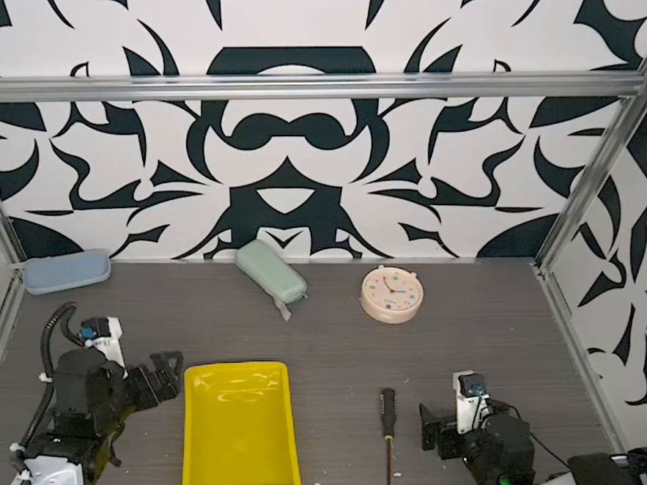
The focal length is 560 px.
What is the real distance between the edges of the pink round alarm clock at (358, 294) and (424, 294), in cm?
13.6
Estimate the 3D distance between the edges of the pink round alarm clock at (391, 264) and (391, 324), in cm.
13.6
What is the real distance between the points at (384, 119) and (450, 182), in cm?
21.0
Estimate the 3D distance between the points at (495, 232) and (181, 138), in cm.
70.5
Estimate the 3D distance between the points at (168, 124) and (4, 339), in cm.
56.2
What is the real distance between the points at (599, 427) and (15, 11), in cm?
122.5
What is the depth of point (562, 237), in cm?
119.7
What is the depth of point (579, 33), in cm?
89.7
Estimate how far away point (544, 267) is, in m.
1.266
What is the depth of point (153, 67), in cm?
94.2
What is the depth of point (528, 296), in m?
1.210
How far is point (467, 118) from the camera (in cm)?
102.5
